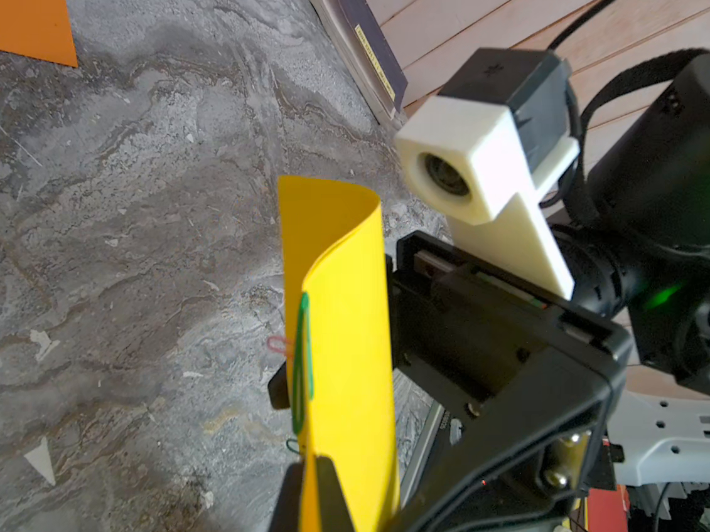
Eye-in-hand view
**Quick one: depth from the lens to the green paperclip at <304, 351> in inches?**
4.3

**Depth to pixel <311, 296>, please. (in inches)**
4.5

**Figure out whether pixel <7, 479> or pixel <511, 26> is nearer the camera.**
pixel <7, 479>

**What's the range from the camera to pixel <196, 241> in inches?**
10.4

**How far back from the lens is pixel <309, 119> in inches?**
15.5

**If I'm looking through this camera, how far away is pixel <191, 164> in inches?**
10.7

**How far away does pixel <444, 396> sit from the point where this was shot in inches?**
8.1

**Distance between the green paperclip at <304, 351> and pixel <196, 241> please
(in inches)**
7.2

